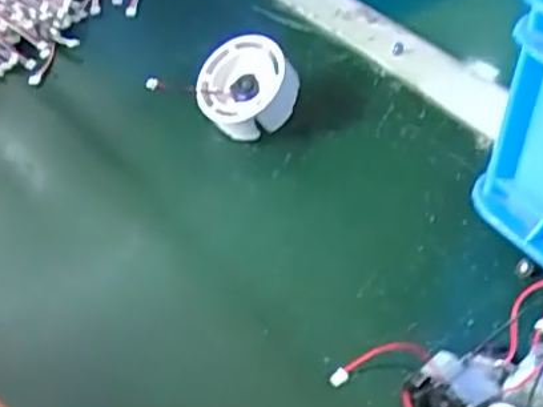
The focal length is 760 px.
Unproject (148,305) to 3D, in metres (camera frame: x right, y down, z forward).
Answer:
(-0.064, 0.053, 0.395)

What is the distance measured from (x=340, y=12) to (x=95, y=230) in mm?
234

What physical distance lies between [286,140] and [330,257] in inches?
3.49

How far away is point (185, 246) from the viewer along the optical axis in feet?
1.36

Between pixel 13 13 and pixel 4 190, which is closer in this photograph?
pixel 4 190

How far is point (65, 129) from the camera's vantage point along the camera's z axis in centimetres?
47.2

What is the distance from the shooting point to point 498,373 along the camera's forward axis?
29.7 centimetres

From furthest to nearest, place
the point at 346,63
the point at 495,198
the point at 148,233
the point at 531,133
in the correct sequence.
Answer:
the point at 346,63, the point at 148,233, the point at 495,198, the point at 531,133

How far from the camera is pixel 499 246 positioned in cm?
38.1

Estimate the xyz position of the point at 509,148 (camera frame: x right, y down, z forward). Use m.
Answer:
(0.110, -0.026, 0.354)

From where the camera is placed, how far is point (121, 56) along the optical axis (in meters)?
0.52

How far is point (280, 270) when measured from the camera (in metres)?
0.39

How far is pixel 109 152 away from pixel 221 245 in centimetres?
10.0

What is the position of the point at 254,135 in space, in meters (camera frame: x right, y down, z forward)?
(-0.010, -0.040, 0.442)

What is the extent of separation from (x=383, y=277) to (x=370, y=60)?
179 mm

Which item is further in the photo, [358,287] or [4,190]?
[4,190]

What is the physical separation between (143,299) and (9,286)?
0.09 metres

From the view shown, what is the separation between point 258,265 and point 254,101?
0.326 feet

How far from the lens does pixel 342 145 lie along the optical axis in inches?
17.66

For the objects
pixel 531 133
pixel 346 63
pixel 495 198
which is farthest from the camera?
pixel 346 63

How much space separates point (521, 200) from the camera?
36.3 centimetres

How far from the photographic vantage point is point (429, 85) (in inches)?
19.74

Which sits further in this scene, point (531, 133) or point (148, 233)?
point (148, 233)
